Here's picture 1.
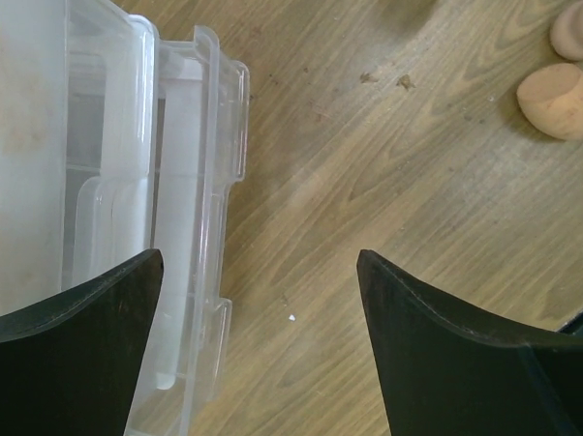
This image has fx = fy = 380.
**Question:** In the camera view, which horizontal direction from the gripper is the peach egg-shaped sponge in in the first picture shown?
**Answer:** right

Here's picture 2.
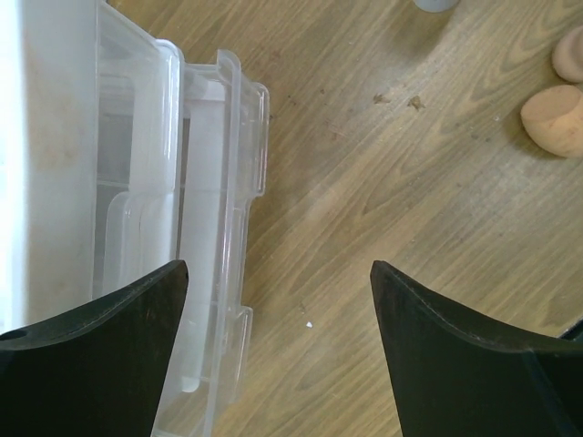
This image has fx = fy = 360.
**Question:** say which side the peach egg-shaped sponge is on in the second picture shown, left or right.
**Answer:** right

